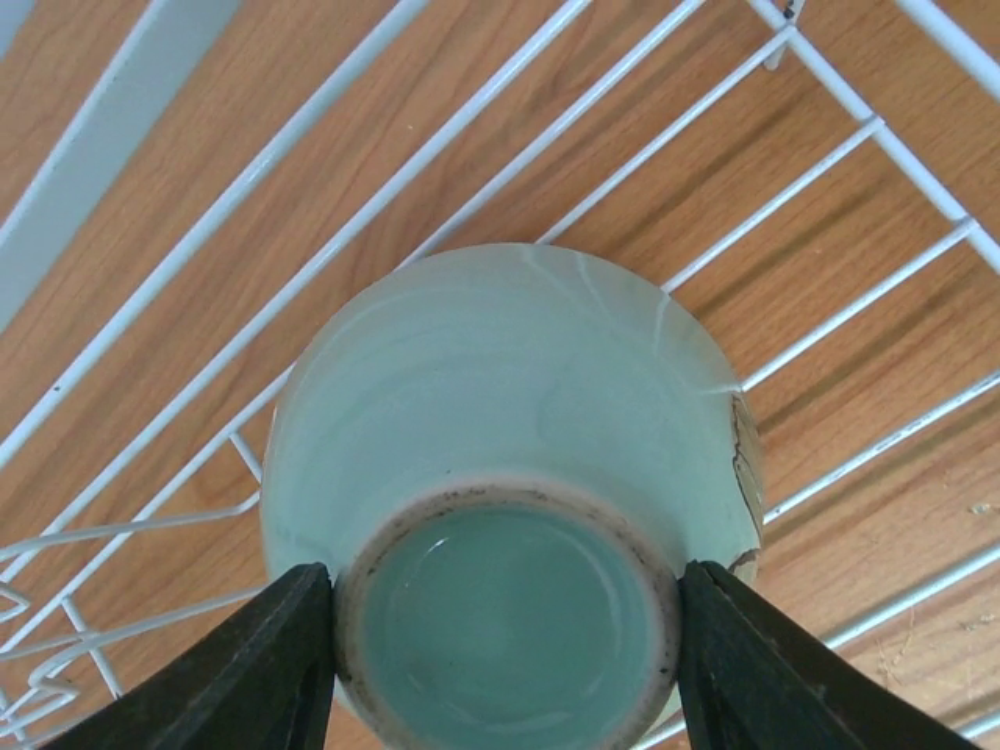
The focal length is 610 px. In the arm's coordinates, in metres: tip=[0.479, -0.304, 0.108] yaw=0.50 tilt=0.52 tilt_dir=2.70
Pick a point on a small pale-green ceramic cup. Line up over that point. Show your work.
Small pale-green ceramic cup: pixel (511, 436)
Going straight down, the gripper lands at: (503, 600)
Error right in the picture: about 0.003 m
Error up in the picture: about 0.026 m
Picture right, in the arm's axes = (cos(yaw), sin(yaw)) = (cos(0.50), sin(0.50)) = (0.878, 0.479)
Picture up, in the arm's axes = (-sin(yaw), cos(yaw)) = (-0.479, 0.878)
Move = error right * picture right + error up * picture up = 0.003 * (0.878, 0.479) + 0.026 * (-0.479, 0.878) = (-0.010, 0.024) m
New position = tip + move = (0.479, -0.304) + (-0.010, 0.024) = (0.469, -0.280) m
Distance to move = sqrt((-0.010)^2 + 0.024^2) = 0.026 m
Already lined up (within 0.02 m)? 0.026 >= 0.02, so no
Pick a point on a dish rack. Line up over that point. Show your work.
Dish rack: pixel (47, 696)
Going straight down, the gripper lands at: (503, 600)
Error right in the picture: about -0.246 m
Error up in the picture: about -0.107 m
Picture right, in the arm's axes = (cos(yaw), sin(yaw)) = (cos(0.50), sin(0.50)) = (0.878, 0.479)
Picture up, in the arm's axes = (-sin(yaw), cos(yaw)) = (-0.479, 0.878)
Move = error right * picture right + error up * picture up = -0.246 * (0.878, 0.479) + (-0.107) * (-0.479, 0.878) = (-0.165, -0.212) m
New position = tip + move = (0.479, -0.304) + (-0.165, -0.212) = (0.314, -0.516) m
Distance to move = sqrt((-0.165)^2 + (-0.212)^2) = 0.269 m
Already lined up (within 0.02 m)? 0.269 >= 0.02, so no
